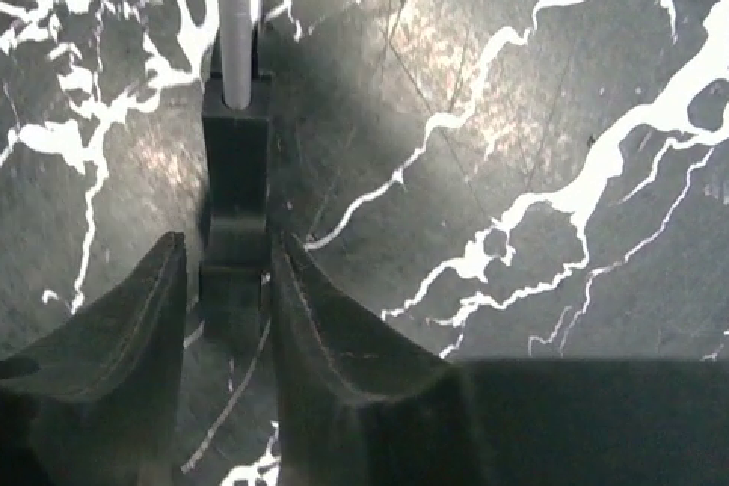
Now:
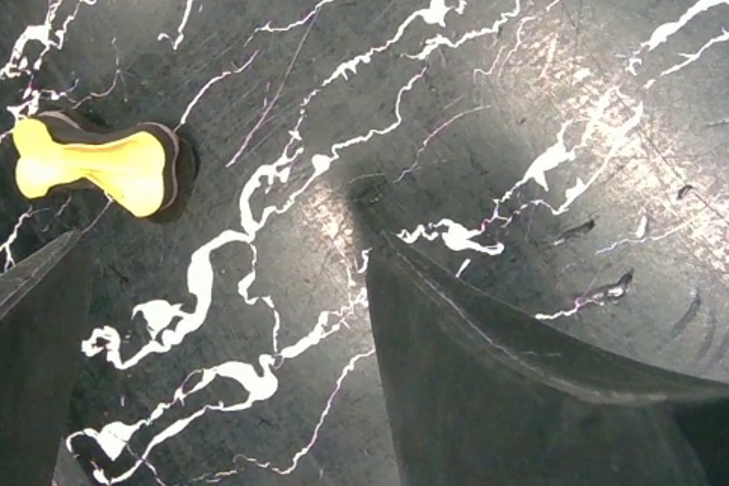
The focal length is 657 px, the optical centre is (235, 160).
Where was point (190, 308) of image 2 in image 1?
out of view
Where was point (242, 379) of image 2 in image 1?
out of view
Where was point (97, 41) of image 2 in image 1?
out of view
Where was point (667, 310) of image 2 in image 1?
out of view
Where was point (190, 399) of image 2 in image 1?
out of view
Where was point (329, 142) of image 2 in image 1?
hidden
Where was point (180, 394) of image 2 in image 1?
out of view
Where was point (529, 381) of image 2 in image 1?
on the gripper
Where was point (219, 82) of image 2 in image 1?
hidden
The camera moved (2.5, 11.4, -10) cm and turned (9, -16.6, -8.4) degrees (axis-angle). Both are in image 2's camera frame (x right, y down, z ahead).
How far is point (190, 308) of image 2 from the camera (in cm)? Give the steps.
Same point in image 1: out of view, so can't triangulate
Depth ~ 27.5 cm
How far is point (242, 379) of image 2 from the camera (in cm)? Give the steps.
Same point in image 1: out of view, so can't triangulate
Depth ~ 26.5 cm
